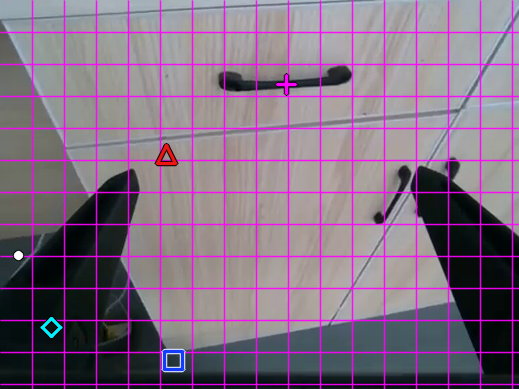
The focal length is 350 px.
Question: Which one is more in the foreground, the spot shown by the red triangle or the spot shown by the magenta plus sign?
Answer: the spot shown by the magenta plus sign

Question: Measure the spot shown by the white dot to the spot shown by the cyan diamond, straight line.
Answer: 1197 mm

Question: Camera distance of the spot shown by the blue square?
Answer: 906 mm

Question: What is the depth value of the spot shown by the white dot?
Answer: 1038 mm

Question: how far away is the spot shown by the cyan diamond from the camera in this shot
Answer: 65 mm

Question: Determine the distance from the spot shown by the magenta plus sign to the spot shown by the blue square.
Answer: 817 mm

